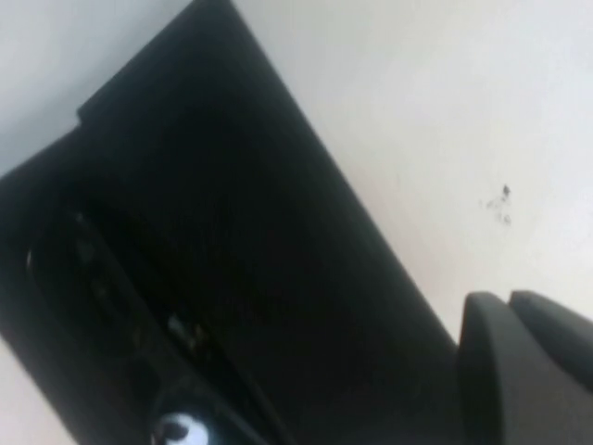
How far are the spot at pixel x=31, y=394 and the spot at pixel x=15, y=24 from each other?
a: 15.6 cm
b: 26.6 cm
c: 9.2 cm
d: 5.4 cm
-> a: 15.6 cm
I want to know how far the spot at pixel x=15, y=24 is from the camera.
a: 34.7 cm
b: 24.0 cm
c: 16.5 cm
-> b: 24.0 cm
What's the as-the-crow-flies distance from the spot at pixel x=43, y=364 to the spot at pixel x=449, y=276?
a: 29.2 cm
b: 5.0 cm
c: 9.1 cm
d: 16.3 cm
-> d: 16.3 cm
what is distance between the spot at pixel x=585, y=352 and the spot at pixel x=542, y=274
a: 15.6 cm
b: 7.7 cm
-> a: 15.6 cm
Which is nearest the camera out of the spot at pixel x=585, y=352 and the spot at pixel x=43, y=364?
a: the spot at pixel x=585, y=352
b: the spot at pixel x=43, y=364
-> a: the spot at pixel x=585, y=352
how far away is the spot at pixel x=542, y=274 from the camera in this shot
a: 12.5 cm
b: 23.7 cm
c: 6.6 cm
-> b: 23.7 cm
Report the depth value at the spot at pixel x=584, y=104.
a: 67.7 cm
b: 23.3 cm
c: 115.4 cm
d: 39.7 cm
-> b: 23.3 cm
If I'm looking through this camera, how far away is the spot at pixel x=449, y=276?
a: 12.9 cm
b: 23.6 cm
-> b: 23.6 cm
